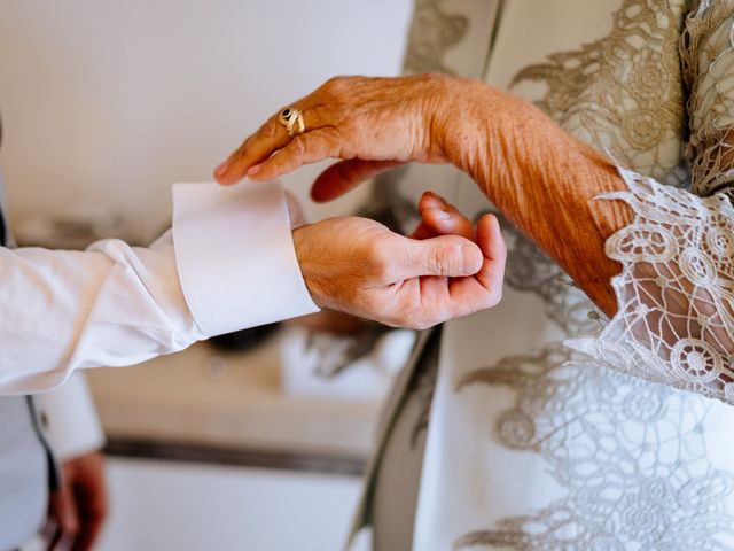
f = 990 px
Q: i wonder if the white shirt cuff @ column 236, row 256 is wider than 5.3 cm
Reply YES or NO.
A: YES
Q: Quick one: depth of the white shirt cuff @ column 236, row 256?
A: 589 mm
